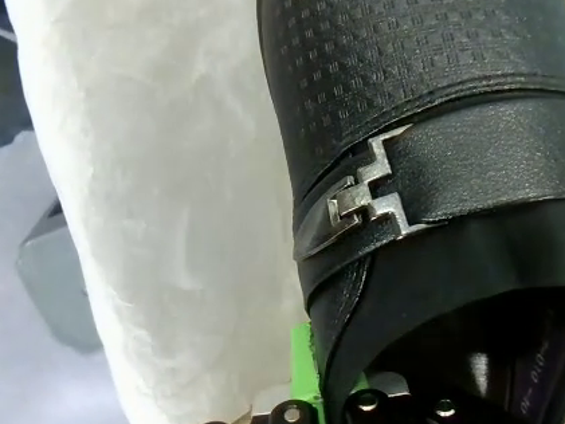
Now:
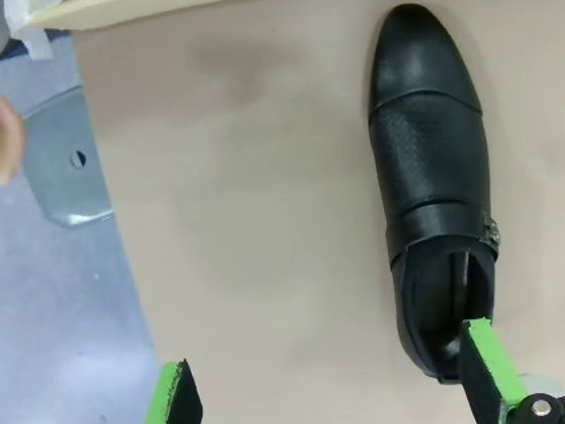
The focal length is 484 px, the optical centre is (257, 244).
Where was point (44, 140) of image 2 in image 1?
[48, 269]
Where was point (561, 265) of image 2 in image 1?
out of view
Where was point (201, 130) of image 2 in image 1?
out of view
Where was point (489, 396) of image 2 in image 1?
on the gripper
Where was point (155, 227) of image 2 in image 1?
out of view
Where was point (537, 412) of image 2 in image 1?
on the gripper
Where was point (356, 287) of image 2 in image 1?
out of view
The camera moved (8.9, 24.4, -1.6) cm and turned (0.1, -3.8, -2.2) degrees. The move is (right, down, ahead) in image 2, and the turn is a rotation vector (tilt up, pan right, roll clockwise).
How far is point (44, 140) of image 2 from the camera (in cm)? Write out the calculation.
Match in image 1: (48, 269)
Lens distortion: too large to triangulate
Depth by eye ≈ 89.9 cm
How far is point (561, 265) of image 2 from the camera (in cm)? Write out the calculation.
Match in image 1: out of view, so can't triangulate
Depth by eye ≈ 37.4 cm
